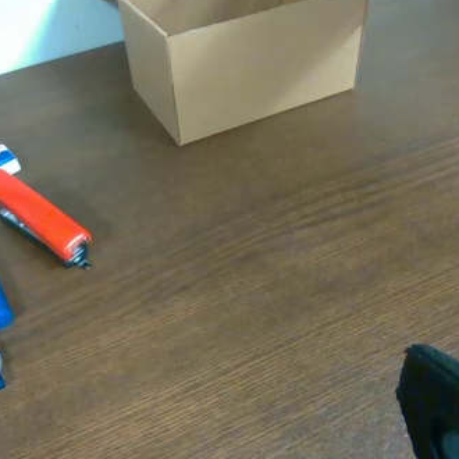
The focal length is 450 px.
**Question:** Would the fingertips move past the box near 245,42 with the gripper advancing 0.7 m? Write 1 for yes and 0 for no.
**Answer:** 1

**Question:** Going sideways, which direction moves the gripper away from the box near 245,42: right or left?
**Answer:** left

